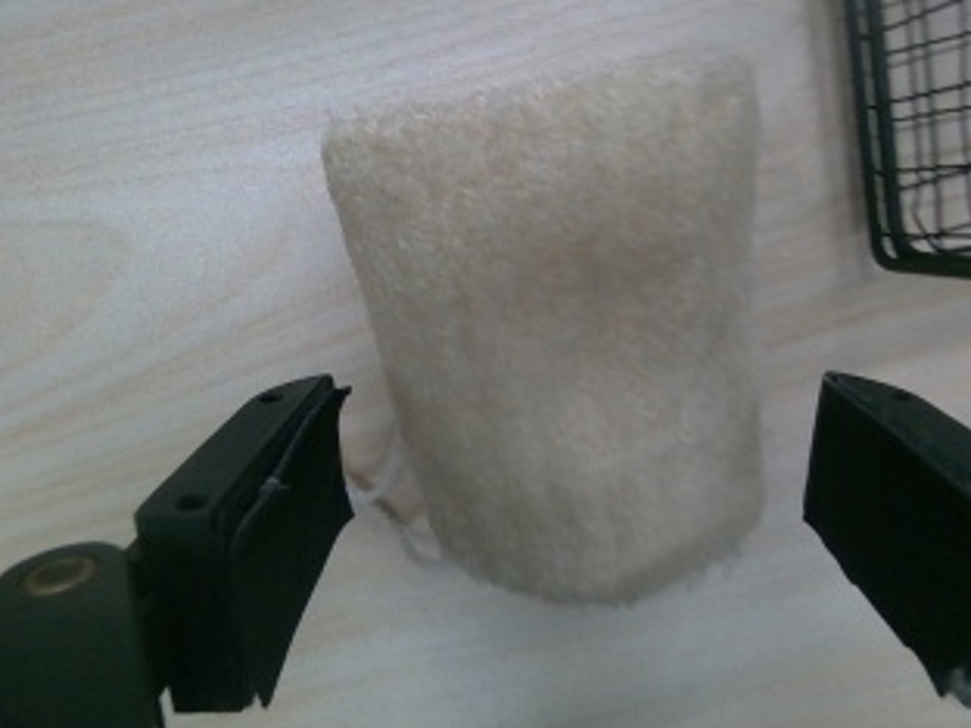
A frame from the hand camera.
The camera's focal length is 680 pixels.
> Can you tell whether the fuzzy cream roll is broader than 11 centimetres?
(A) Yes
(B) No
(B)
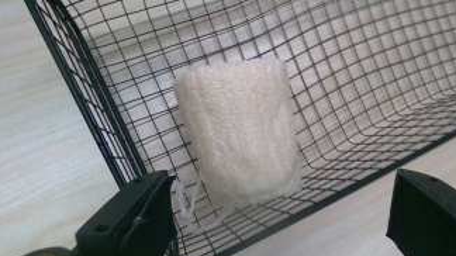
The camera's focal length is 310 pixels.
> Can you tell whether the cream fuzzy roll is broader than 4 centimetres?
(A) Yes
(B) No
(A)
